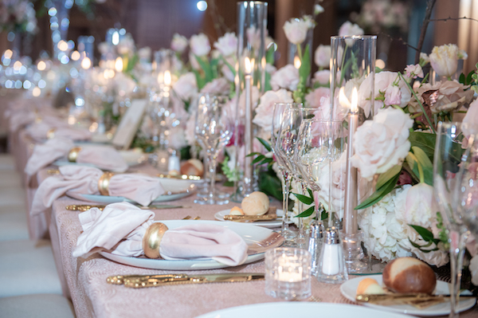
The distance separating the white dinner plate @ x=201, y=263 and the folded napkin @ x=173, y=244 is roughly 5cm.
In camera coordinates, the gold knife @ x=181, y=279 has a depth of 105cm.
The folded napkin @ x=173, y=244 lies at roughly 109cm from the camera.
